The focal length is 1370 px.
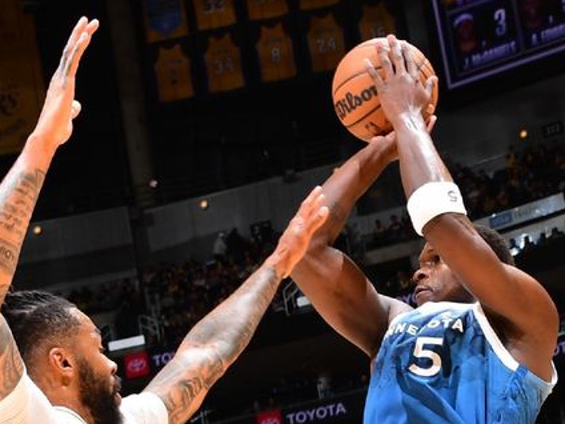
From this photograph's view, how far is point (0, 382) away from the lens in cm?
357

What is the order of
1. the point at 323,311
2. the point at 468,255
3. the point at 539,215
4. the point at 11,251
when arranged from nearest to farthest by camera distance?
the point at 11,251 → the point at 468,255 → the point at 323,311 → the point at 539,215

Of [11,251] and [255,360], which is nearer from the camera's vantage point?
[11,251]

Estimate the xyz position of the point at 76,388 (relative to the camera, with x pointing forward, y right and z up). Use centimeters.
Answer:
(410, -62, -53)

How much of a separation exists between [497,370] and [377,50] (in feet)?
4.44

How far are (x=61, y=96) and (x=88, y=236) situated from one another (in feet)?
117

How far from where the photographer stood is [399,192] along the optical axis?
124 feet

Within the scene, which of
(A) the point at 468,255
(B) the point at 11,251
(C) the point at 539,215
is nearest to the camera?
(B) the point at 11,251

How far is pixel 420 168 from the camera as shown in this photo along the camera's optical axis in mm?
4562

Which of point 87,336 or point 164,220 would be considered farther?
point 164,220

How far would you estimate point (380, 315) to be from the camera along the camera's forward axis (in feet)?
16.8

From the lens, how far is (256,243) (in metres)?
37.3

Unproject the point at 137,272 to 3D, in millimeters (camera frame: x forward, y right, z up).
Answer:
(38869, -4102, -1721)

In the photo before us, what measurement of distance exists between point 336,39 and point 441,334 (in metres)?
33.1

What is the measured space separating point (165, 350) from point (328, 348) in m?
4.98

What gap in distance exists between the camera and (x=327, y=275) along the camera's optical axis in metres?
5.06

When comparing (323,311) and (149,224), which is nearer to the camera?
(323,311)

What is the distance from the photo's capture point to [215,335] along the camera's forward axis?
501 centimetres

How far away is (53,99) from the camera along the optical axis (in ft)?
12.8

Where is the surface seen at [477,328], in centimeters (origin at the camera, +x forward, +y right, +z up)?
(459, 66, -39)

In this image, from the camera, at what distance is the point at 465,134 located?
38302mm

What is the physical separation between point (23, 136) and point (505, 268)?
34.2 metres

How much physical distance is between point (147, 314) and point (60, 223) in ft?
15.6
